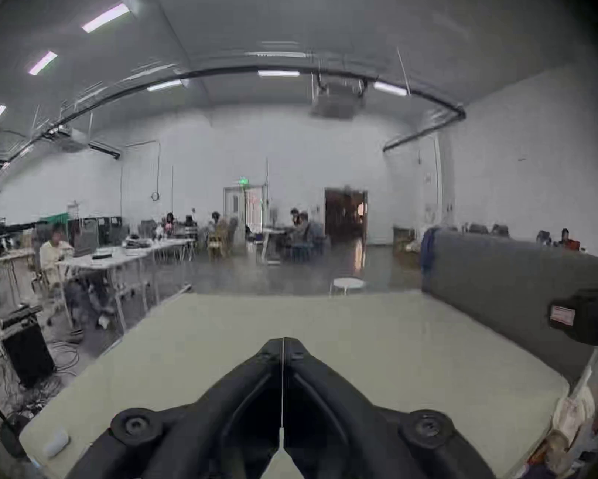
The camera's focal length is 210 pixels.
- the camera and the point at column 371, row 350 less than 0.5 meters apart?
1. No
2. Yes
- 1
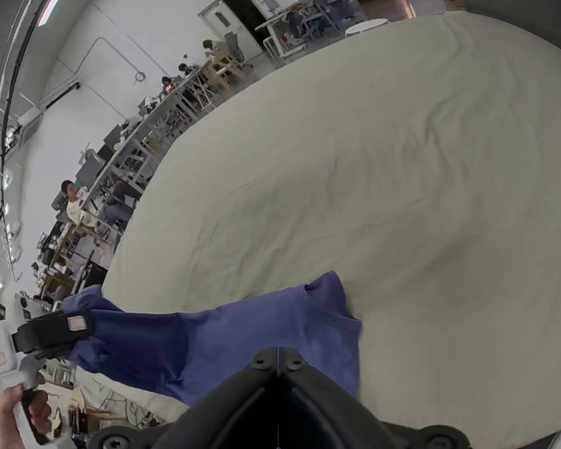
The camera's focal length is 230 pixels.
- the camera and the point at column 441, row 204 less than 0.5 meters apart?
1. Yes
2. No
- 1
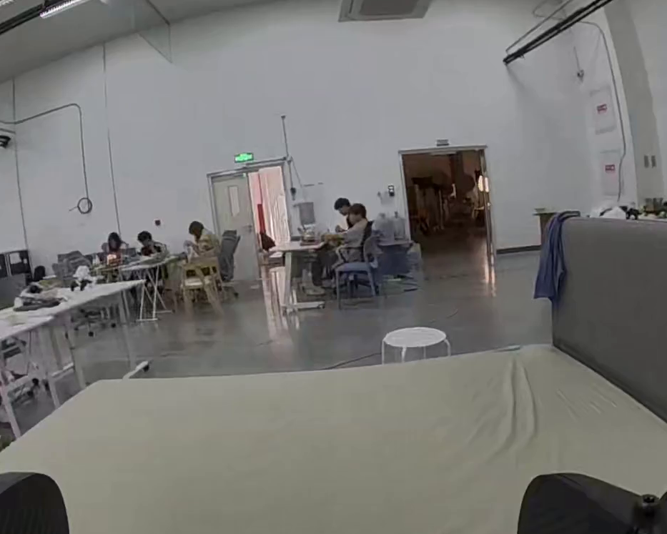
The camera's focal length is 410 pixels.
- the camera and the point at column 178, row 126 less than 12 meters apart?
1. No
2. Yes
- 2
